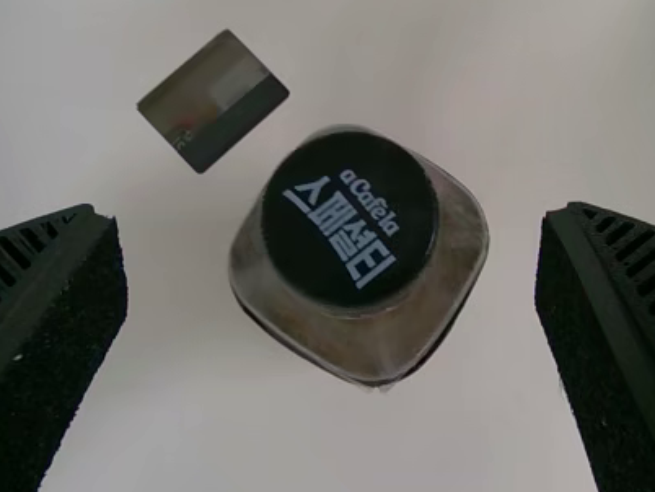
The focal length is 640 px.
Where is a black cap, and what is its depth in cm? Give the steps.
Position in the image: (349, 204)
Edges: (267, 185), (429, 250)
Size in the image = √((429 − 267)² + (250 − 185)²) = 175 px
Actual size ≈ 3.7 cm
Depth = focal length × actual size ÷ size in the image = 640 × 3.7 ÷ 175 = 13.5 cm
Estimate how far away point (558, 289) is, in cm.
11.0
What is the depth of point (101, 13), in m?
0.332
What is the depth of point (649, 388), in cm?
7.6
